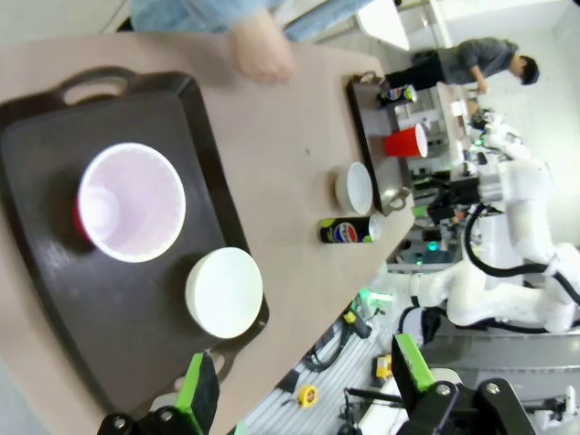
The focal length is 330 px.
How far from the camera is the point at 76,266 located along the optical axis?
295 millimetres

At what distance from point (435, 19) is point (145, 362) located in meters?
4.431

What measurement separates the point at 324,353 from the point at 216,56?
2.627 ft

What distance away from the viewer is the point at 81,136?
1.012 ft

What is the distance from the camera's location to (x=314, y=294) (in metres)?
0.631

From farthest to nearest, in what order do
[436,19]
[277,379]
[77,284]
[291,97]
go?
[436,19] → [291,97] → [277,379] → [77,284]

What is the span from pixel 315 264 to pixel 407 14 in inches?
168.50

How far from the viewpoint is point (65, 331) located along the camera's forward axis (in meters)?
0.275

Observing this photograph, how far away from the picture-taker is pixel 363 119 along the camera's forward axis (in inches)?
33.78

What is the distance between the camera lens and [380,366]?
1122 millimetres

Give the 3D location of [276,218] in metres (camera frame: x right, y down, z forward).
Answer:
(-0.022, 0.001, 0.559)

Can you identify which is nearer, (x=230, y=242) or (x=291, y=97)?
(x=230, y=242)

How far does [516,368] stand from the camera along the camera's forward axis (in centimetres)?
255.1

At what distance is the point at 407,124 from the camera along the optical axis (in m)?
2.345

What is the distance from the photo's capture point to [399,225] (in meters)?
1.024

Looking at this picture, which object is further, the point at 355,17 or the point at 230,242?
the point at 355,17

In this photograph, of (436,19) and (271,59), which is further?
(436,19)

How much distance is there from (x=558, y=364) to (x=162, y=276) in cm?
361.2

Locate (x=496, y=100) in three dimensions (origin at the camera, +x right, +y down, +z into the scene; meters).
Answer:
(2.772, -1.586, 3.674)

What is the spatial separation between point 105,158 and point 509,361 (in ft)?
12.643

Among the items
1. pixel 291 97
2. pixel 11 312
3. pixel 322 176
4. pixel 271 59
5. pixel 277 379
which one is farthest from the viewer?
pixel 322 176

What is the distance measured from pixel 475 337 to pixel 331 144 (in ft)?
12.335

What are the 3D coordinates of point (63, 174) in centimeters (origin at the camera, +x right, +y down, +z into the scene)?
(-23.8, -4.6, 29.1)
